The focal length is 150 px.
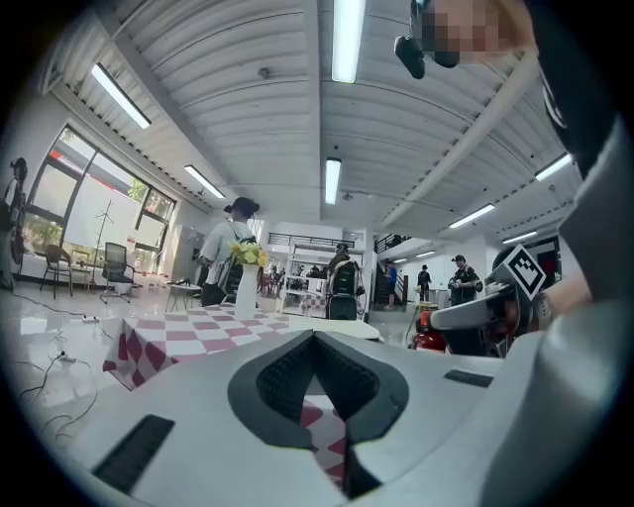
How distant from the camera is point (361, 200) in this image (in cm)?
343.7

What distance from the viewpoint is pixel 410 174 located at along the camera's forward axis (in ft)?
7.403

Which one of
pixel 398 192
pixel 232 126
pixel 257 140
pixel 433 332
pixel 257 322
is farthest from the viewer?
pixel 398 192

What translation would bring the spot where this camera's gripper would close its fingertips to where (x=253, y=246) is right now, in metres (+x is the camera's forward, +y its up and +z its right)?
(0.545, 0.086, -0.306)

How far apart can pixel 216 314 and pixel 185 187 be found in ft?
15.690

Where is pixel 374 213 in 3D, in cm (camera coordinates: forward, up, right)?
(393.7, 111.0, 158.4)

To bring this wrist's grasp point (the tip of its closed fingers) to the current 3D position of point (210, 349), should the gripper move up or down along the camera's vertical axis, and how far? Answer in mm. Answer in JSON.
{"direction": "down", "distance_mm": 183}

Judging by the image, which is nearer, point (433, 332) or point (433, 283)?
point (433, 332)

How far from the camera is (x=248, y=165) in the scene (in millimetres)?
2526

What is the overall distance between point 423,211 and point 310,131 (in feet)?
10.997

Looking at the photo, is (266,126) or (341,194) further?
(341,194)

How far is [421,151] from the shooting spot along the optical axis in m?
1.713

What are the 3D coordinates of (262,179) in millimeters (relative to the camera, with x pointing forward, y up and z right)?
(2971, 1613, -1223)

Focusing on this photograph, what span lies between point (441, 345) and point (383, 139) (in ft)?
8.003

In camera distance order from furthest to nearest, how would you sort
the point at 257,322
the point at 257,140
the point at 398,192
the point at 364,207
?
the point at 364,207 > the point at 398,192 > the point at 257,140 > the point at 257,322

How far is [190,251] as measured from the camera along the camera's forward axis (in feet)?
11.564

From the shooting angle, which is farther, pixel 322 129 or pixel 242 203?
pixel 322 129

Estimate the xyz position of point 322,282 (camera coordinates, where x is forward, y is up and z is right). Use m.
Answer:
(2.239, -0.449, 0.068)

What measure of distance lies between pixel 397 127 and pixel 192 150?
3.118 meters

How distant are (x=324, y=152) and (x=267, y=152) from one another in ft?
3.160

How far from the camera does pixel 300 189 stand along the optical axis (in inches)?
126.81

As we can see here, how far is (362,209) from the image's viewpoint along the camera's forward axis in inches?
150.97

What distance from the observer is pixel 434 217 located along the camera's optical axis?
345.8 centimetres

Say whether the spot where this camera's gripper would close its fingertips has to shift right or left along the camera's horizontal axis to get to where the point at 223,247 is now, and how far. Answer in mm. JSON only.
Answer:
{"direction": "left", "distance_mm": 692}

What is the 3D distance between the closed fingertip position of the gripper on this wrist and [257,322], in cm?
57.6

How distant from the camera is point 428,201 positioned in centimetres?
286.9

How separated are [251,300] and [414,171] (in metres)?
3.006
